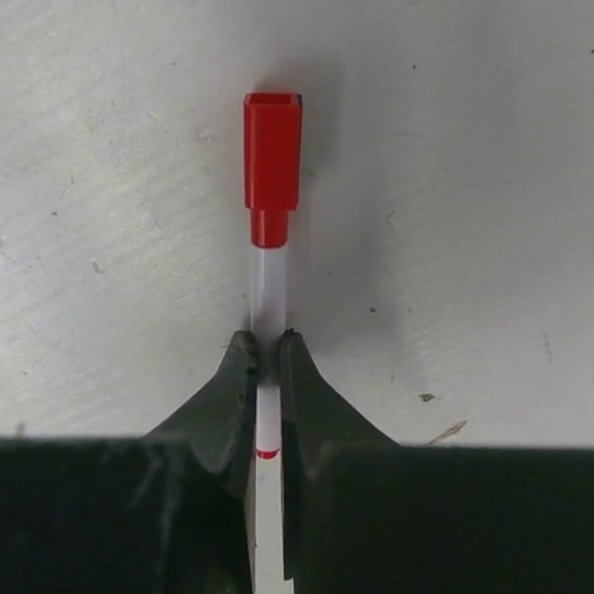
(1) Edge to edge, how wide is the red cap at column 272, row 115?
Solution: 1.1 cm.
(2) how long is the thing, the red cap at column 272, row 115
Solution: 3.5 cm.
